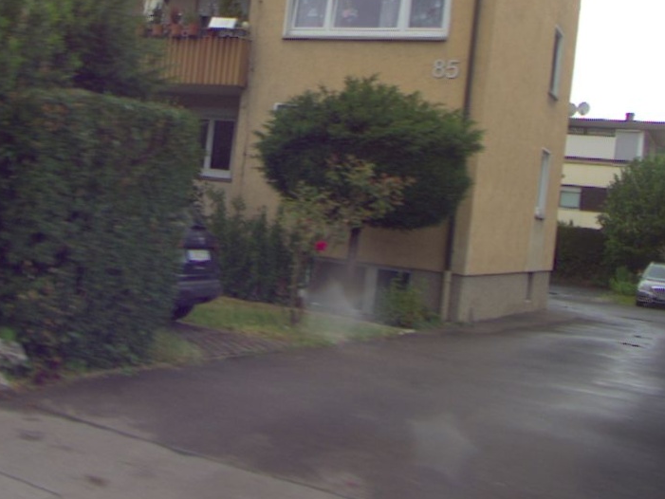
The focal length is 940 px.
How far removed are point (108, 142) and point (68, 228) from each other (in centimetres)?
72

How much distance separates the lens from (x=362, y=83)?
17566mm

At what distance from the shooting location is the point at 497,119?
58.5ft

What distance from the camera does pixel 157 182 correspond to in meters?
7.42

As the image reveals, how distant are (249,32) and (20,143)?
41.3ft

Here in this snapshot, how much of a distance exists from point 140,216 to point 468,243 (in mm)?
10274

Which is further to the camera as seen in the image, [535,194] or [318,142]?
[535,194]

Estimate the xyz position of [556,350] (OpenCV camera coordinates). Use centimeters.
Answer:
(328, 145, 1530)

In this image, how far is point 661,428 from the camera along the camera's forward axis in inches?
353

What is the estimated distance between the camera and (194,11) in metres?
20.2

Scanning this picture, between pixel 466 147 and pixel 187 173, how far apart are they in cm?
789

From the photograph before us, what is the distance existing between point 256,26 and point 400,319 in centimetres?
667

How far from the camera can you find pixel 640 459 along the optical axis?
24.0 ft

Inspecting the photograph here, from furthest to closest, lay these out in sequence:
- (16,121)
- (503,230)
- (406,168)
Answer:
(503,230) → (406,168) → (16,121)

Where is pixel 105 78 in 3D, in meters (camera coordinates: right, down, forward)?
(-1.80, -1.32, 7.28)

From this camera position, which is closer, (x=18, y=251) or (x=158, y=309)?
(x=18, y=251)

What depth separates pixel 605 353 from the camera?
1607 centimetres

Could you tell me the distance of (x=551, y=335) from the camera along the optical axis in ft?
60.1

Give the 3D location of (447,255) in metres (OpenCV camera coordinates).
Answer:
(1.90, 0.09, 16.96)

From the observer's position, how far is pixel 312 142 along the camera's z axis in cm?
1467

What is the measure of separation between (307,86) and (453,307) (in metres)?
4.71

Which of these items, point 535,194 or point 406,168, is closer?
point 406,168

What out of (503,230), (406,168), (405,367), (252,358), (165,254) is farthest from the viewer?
(503,230)
